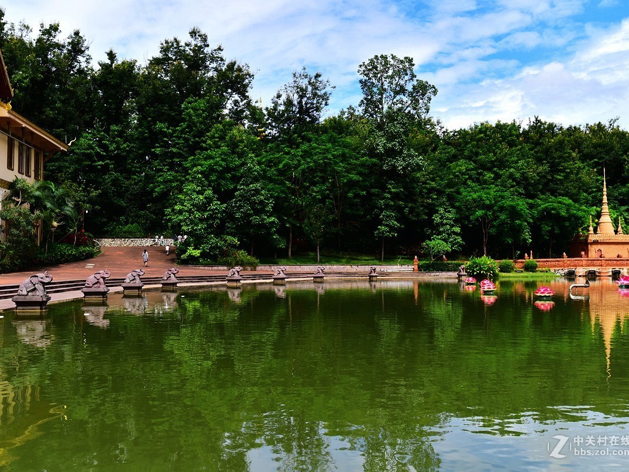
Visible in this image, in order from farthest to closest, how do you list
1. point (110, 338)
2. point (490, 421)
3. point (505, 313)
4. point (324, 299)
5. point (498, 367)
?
1. point (324, 299)
2. point (505, 313)
3. point (110, 338)
4. point (498, 367)
5. point (490, 421)

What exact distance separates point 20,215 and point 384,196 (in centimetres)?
2946

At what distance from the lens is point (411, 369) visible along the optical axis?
30.7 ft

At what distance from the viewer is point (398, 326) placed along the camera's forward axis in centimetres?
1457

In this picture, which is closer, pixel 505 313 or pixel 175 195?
pixel 505 313

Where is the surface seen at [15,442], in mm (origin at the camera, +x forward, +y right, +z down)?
(5831, -3210, 2209)

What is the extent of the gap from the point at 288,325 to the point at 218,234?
2825 cm

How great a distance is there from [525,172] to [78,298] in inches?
1824

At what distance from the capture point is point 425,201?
50.4 m

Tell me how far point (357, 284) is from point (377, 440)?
27.8 metres

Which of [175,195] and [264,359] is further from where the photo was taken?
[175,195]

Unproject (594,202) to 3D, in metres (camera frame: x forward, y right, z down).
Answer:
(60.40, 31.17, -3.74)

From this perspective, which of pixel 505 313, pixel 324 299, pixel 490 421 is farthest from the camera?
pixel 324 299

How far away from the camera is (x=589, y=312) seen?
18.4m

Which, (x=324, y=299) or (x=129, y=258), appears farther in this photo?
(x=129, y=258)

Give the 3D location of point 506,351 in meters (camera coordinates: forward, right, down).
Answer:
(11.07, 3.91, 2.35)

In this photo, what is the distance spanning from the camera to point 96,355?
1035 centimetres

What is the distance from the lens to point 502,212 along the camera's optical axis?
50.6 metres

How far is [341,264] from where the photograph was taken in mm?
46089

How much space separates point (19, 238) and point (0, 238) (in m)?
1.67

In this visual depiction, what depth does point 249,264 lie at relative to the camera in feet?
130

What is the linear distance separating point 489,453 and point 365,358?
4.73m

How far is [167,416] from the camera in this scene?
266 inches
